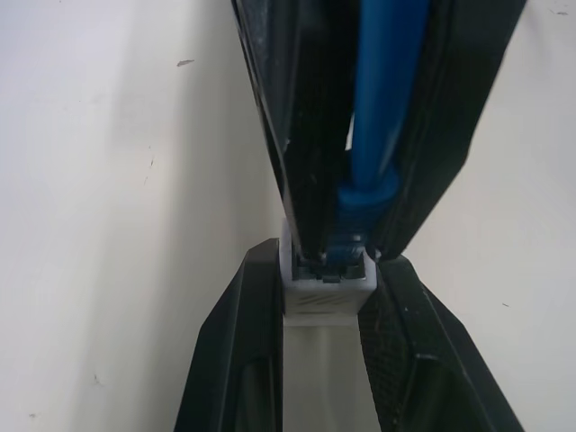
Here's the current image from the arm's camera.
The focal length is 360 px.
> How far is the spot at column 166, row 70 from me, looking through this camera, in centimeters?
Roughly 15.0 cm.
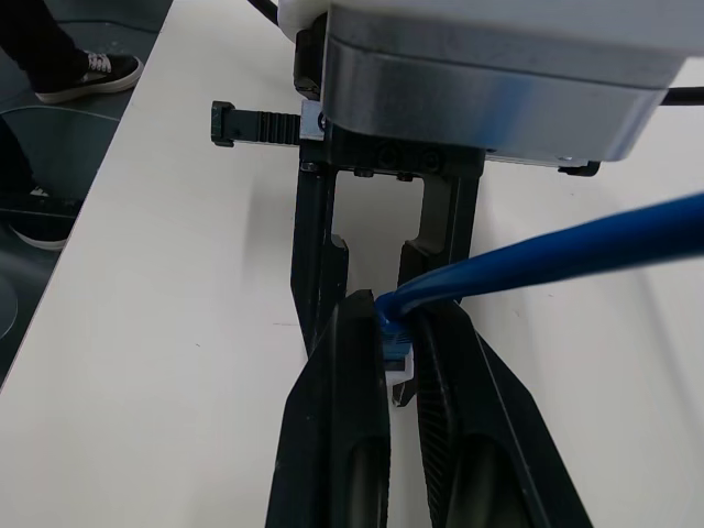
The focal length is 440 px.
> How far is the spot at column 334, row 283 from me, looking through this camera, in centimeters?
Roughly 11.7 cm.
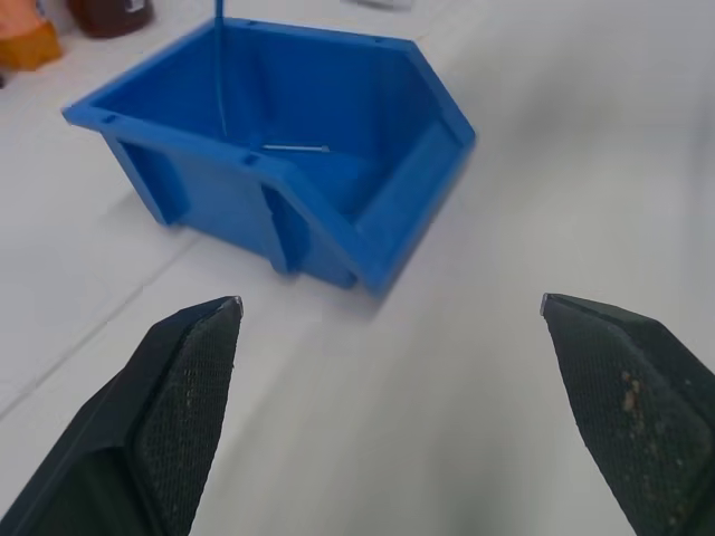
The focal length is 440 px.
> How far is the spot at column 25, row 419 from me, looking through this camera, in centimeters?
Roughly 21.5 cm.
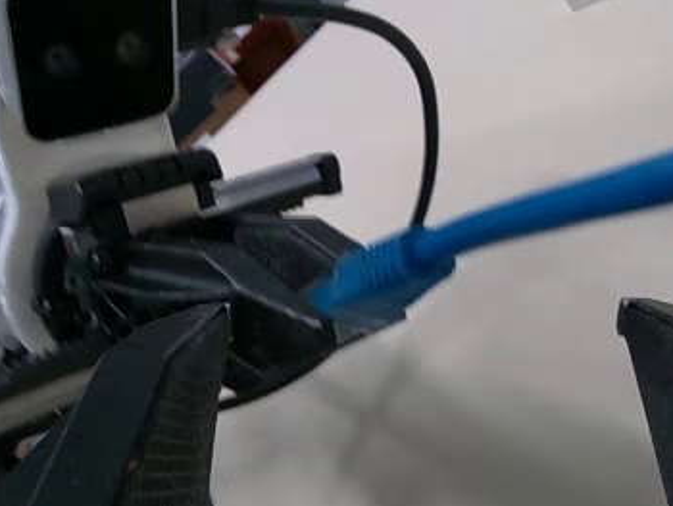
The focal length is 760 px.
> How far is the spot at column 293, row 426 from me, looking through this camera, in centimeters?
Roughly 31.1 cm.
